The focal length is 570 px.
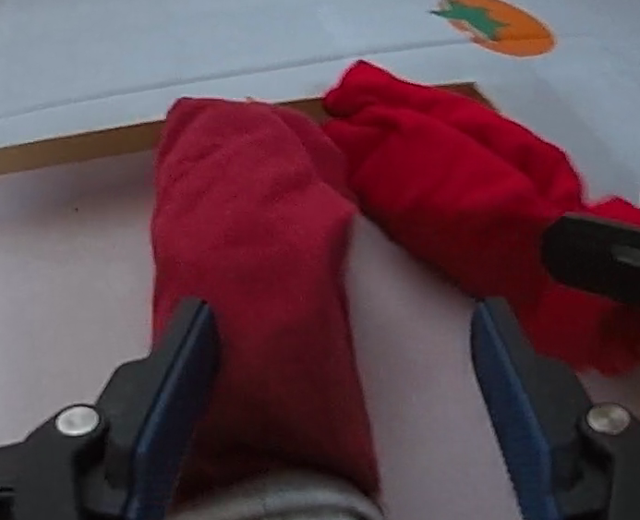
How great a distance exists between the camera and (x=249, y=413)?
0.116m

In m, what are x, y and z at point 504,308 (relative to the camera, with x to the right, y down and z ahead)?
(0.036, 0.010, 0.106)

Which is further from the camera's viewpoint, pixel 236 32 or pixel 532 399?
pixel 236 32

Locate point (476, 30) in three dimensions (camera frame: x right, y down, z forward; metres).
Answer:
(0.103, -0.149, 0.340)

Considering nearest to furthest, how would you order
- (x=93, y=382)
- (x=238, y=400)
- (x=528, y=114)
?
(x=238, y=400) → (x=93, y=382) → (x=528, y=114)

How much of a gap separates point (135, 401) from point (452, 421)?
0.110m

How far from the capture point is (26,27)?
0.290 meters

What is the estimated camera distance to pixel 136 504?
7.2 centimetres

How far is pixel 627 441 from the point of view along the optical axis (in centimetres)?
7.0

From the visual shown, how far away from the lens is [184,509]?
0.114m

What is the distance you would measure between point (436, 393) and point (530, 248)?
0.175ft

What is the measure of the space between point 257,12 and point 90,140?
164 millimetres

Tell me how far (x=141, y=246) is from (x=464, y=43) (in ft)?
0.783

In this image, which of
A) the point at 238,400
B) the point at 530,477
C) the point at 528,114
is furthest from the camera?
the point at 528,114

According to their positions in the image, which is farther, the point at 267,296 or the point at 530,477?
the point at 267,296

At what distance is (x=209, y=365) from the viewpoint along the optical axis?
112mm

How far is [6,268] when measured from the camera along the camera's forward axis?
0.184 metres

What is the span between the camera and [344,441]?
12.1cm

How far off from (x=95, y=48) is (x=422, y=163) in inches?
8.13

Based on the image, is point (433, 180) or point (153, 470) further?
point (433, 180)

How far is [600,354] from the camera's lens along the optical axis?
15.3cm

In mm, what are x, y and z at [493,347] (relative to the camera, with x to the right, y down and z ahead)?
(31, 17, 99)

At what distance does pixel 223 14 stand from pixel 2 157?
0.177 metres
